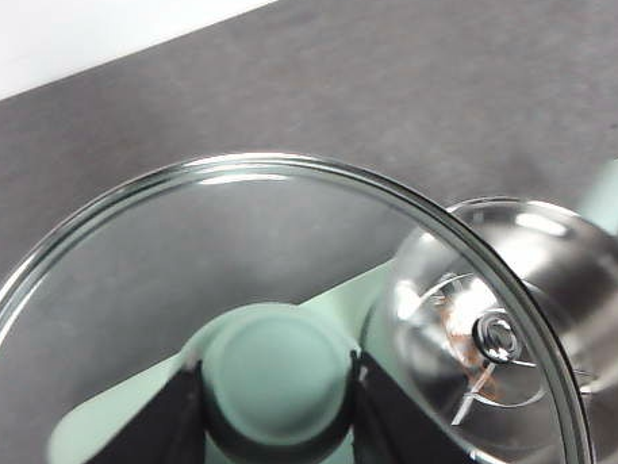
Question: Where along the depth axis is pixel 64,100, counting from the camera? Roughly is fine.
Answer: 0.55 m

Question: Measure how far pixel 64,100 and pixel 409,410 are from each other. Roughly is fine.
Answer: 0.53 m

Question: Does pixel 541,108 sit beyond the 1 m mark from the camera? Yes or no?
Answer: No

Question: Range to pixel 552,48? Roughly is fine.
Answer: 0.63 m

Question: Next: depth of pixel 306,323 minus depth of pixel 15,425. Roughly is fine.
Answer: -0.29 m

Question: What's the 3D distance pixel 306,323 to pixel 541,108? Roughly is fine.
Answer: 0.54 m

